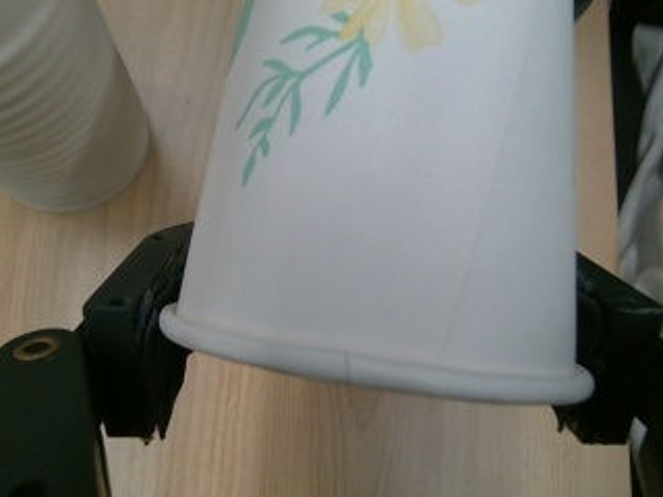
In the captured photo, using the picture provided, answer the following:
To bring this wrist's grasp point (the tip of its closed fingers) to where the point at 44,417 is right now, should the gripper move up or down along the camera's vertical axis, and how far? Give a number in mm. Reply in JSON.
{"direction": "down", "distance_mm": 19}

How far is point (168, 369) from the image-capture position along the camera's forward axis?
80mm

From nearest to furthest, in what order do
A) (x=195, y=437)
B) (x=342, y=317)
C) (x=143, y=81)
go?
(x=342, y=317), (x=195, y=437), (x=143, y=81)

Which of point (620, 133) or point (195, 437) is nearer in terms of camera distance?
point (195, 437)

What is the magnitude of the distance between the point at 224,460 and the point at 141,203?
0.117 meters

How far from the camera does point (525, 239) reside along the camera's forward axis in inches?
2.61

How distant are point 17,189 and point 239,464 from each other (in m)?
0.142

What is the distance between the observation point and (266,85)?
0.068 meters

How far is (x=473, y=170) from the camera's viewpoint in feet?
0.210

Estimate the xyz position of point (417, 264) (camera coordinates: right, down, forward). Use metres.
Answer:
(0.012, 0.002, 0.062)

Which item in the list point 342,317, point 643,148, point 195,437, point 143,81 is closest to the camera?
point 342,317

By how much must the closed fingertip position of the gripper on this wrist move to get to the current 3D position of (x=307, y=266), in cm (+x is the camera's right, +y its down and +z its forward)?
(-0.5, 0.0, -4.9)

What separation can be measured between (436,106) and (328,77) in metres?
0.016

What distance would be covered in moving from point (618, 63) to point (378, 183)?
32.4 cm

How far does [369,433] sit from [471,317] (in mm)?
152

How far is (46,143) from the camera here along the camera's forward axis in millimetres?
136

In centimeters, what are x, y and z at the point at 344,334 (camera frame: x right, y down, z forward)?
(0.2, 1.2, 6.1)

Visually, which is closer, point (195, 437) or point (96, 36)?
point (96, 36)

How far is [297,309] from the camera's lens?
2.45 inches

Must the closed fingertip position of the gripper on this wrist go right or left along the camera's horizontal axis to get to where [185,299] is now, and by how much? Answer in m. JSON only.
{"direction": "left", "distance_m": 0.026}

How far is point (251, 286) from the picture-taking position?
6.5 cm

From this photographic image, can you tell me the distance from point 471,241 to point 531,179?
0.014 m

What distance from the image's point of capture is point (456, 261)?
6.3 centimetres

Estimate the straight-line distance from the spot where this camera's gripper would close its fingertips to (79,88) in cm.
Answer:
9.5

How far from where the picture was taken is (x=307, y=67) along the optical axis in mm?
66

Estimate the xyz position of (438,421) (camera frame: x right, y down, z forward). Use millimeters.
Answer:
(47, 77, 204)

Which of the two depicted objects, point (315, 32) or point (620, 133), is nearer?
point (315, 32)
